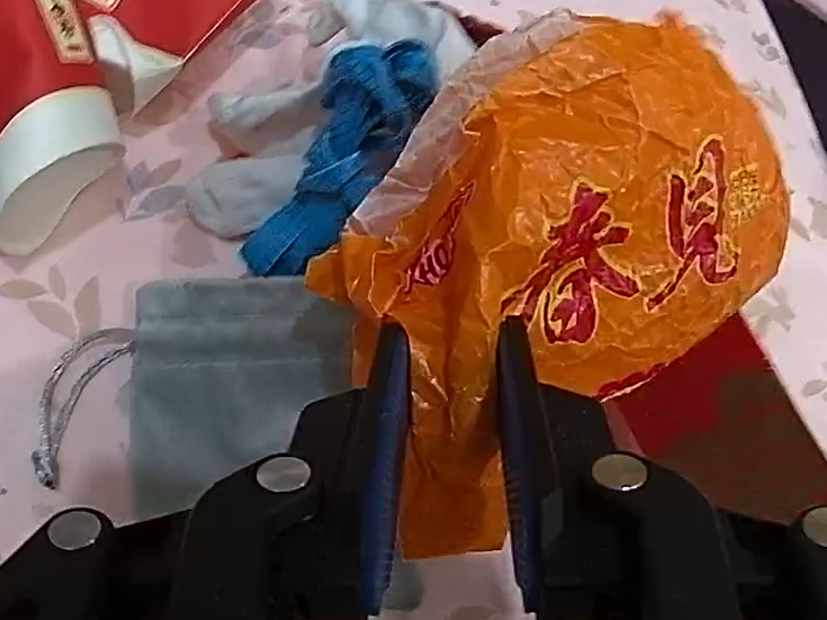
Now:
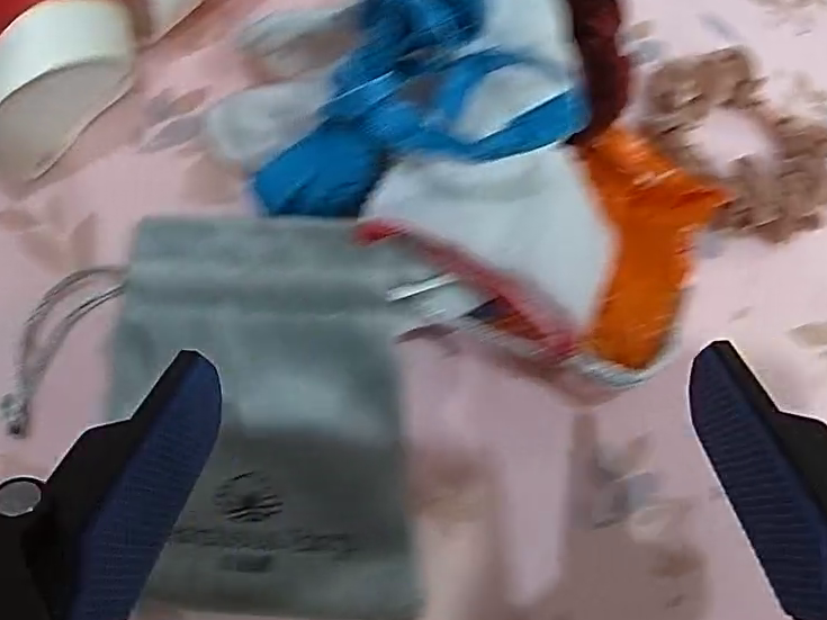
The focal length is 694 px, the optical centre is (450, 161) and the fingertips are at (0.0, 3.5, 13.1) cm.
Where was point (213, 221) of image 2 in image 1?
[210, 283]
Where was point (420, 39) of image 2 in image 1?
[383, 120]
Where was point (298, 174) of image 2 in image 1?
[283, 239]
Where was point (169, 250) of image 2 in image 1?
[175, 312]
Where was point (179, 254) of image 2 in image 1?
[184, 315]
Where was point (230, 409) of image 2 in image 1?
[240, 444]
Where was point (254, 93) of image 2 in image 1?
[230, 165]
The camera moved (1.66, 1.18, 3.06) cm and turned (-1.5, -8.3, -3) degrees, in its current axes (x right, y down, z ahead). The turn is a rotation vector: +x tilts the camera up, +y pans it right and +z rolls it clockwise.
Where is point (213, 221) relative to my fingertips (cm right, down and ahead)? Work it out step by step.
Same point in image 1: (210, 283)
Lens distortion: small
With the camera's turn undone = (210, 283) rotated by (1.5, 8.3, 3) degrees = (313, 250)
Disparity in x = 313 - 213 = 100 px
Pixels from centre = 313 - 450 = -137 px
Depth = (focal length * move right - pixels from centre * move ahead) / disparity = (694 * 1.66 - (-137) * 3.06) / 100 = (1152.04 - (-419.22)) / 100 = 1571.26 / 100 = 15.7 cm
Right of the camera ≈ -5.6 cm
Down from the camera ≈ 1.4 cm
Offset = (right, down, depth) - fingertips = (-5.6, 1.4, 15.7) - (0.0, 3.5, 13.1) = (-5.6, -2.1, 2.6) cm
Between the fingers? no
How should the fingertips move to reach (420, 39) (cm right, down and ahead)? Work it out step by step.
Same point in image 1: (383, 120)
Lens distortion: small
With the camera's turn undone = (383, 120) rotated by (1.5, 8.3, 3) degrees = (486, 101)
Disparity in x = 486 - 420 = 66 px
Pixels from centre = 486 - 450 = 36 px
Depth = (focal length * move right - pixels from centre * move ahead) / disparity = (694 * 1.66 - 36 * 3.06) / 66 = (1152.04 - 110.16) / 66 = 1041.88 / 66 = 15.8 cm
Right of the camera = (x - centre x) * depth / focal length = (420 - 450) * 15.8 / 694 = -0.7 cm
Down from the camera = (y - centre y) * depth / focal length = (39 - 161) * 15.8 / 694 = -2.8 cm
Offset = (right, down, depth) - fingertips = (-0.7, -2.8, 15.8) - (0.0, 3.5, 13.1) = (-0.7, -6.3, 2.7) cm
Between the fingers? no
